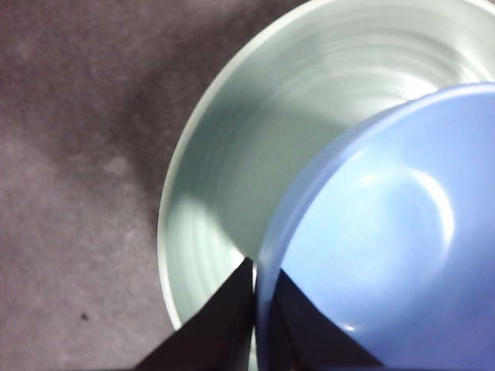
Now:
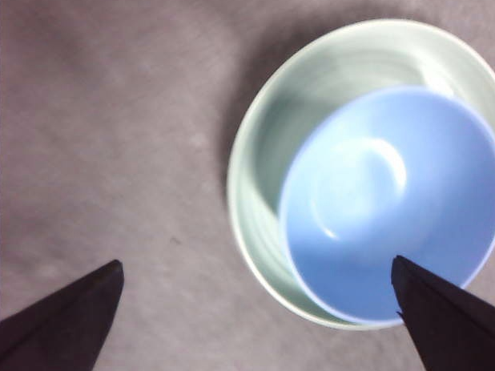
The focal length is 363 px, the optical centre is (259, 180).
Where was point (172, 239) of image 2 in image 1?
[81, 316]
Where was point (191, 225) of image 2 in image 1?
[110, 295]
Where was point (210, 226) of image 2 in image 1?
[140, 294]
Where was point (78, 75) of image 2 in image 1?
out of view
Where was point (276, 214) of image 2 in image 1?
hidden
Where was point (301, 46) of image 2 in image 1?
[273, 25]
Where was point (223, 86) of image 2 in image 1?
[154, 85]
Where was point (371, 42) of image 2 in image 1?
[378, 19]
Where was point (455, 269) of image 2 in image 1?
out of view
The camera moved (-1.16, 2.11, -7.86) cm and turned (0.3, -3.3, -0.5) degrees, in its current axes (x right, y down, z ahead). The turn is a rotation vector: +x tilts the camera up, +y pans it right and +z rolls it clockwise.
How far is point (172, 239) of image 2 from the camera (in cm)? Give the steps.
Match in image 1: (81, 316)
Lens distortion: small
Without the rotation = (81, 316) rotated by (-0.3, 3.3, 0.5) degrees = (105, 313)
Disparity in y = 313 - 239 = 74 px
Pixels from centre = 313 - 180 = 133 px
Depth = (focal length * move down - pixels from centre * move ahead) / disparity = (363 * 2.11 - 133 * (-7.86)) / 74 = (765.93 - (-1045.38)) / 74 = 1811.31 / 74 = 24.5 cm
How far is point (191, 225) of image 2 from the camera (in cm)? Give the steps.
Match in image 1: (110, 295)
Lens distortion: small
Without the rotation = (110, 295) rotated by (-0.3, 3.3, 0.5) degrees = (133, 293)
Disparity in y = 293 - 225 = 68 px
Pixels from centre = 293 - 180 = 113 px
Depth = (focal length * move down - pixels from centre * move ahead) / disparity = (363 * 2.11 - 113 * (-7.86)) / 68 = (765.93 - (-888.18)) / 68 = 1654.11 / 68 = 24.3 cm
